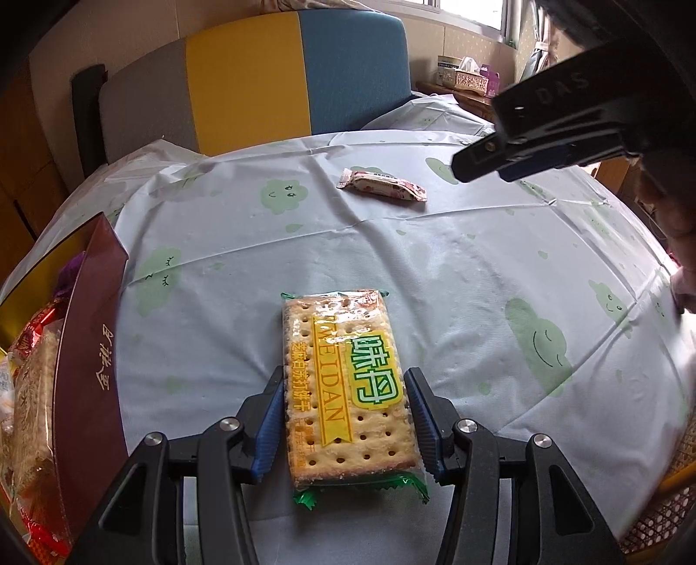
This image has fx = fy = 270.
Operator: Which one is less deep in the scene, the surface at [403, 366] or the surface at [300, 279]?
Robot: the surface at [403, 366]
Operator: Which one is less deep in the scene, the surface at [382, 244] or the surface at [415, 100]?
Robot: the surface at [382, 244]
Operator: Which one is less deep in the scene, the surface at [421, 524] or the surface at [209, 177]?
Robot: the surface at [421, 524]
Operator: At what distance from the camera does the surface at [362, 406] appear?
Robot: 9.6 cm
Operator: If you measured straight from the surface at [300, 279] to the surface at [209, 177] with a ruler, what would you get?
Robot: 19.6 cm
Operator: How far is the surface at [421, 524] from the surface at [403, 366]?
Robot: 7.8 cm
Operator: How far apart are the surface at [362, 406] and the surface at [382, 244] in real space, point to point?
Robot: 12.2 cm
